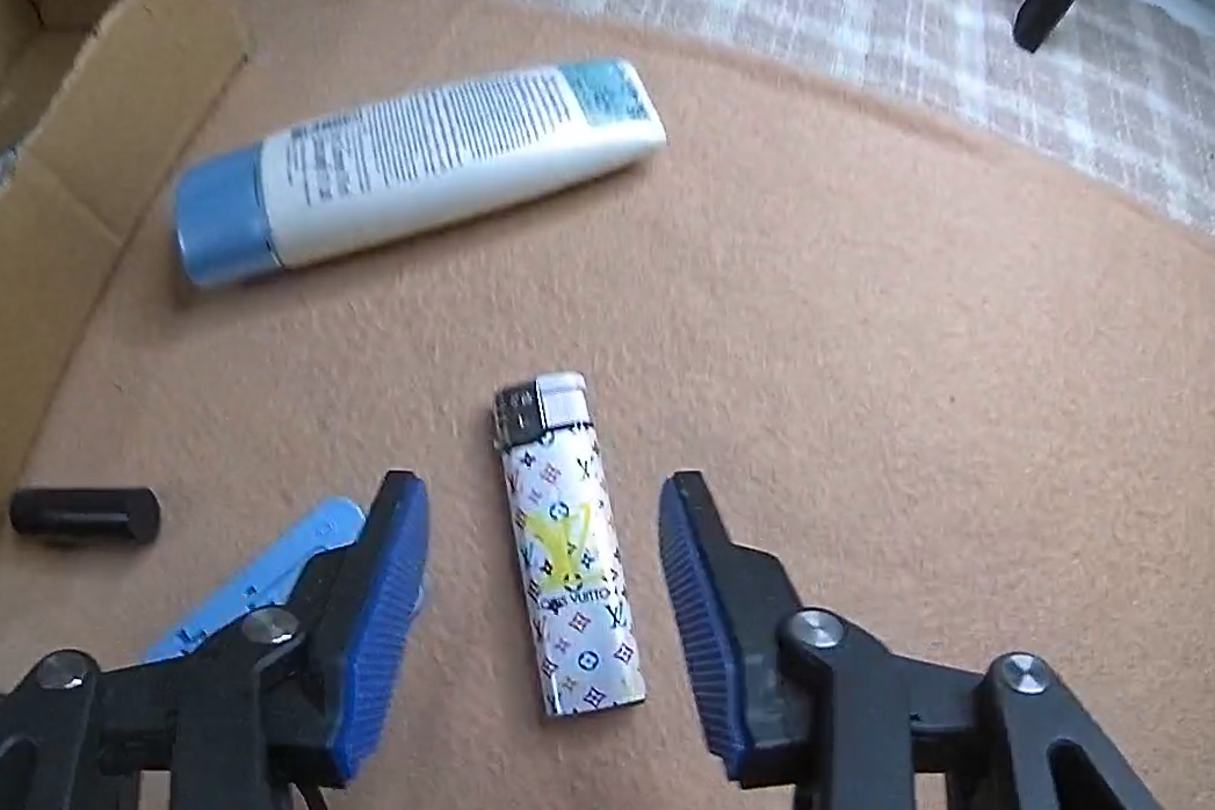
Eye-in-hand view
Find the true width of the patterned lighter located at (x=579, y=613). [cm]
2.3 cm
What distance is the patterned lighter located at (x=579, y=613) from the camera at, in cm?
14.9 cm
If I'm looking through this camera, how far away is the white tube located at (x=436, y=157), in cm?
19.0 cm
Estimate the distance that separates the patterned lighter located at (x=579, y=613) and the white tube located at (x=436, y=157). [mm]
122 mm
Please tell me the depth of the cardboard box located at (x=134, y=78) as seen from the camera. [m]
0.196 m
